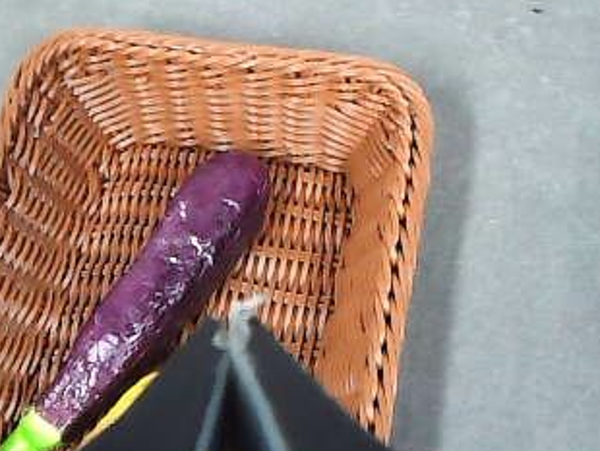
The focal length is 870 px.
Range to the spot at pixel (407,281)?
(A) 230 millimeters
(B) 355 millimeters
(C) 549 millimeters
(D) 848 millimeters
(B)
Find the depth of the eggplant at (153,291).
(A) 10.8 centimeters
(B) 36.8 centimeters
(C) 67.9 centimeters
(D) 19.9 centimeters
(B)
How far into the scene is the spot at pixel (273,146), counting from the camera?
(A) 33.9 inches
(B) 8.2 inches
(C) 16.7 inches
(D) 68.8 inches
(C)
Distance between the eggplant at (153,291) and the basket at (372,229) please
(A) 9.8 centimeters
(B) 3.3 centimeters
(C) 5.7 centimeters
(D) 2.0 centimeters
(A)
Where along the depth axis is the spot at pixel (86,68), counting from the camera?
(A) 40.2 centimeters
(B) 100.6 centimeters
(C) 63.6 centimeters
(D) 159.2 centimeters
(A)
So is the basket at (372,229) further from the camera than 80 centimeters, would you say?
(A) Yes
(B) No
(B)
